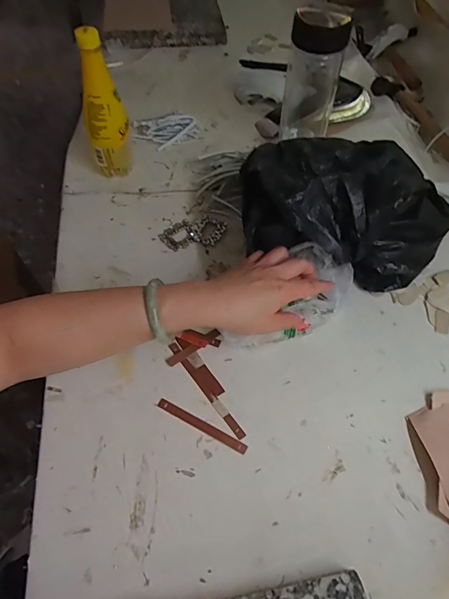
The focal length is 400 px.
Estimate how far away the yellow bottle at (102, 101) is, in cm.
58.9
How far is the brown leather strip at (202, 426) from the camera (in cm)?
43.8
